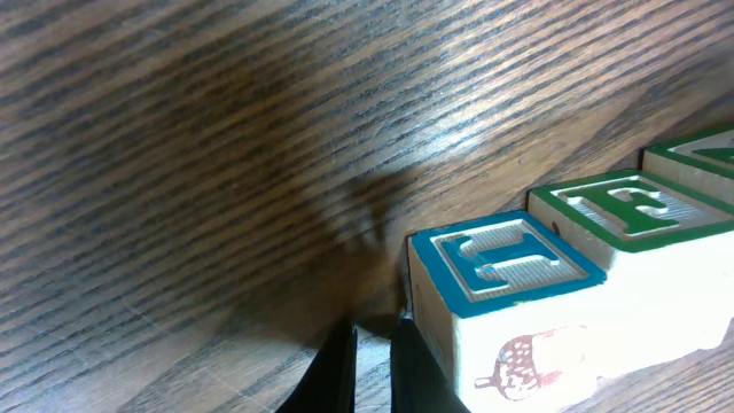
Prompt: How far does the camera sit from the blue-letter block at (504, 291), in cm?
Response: 6.6cm.

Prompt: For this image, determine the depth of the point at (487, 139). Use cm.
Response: 8.1cm.

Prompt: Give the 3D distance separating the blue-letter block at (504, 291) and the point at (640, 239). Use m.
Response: 0.026m.

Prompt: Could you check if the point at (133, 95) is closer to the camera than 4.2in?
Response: Yes.

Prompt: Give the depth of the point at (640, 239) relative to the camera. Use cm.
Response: 6.6cm.

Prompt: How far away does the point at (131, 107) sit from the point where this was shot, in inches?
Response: 2.6in.

